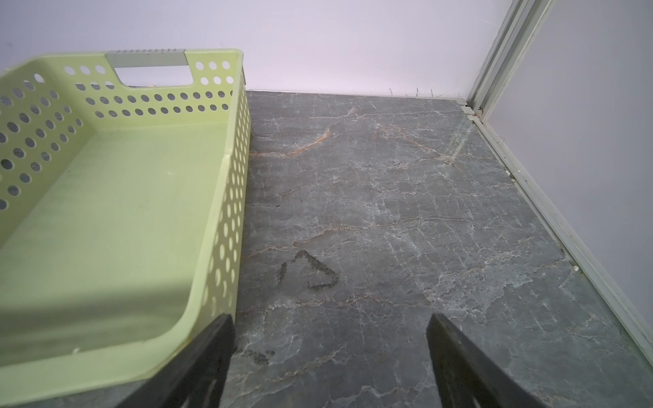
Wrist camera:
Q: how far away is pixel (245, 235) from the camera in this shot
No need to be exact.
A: Approx. 21 cm
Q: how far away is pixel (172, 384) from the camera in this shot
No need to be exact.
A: Approx. 6 cm
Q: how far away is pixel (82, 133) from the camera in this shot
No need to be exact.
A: Approx. 27 cm
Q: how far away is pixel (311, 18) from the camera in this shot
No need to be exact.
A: Approx. 35 cm
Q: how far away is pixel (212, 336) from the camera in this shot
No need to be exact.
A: Approx. 8 cm
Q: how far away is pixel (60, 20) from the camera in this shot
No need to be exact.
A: Approx. 35 cm
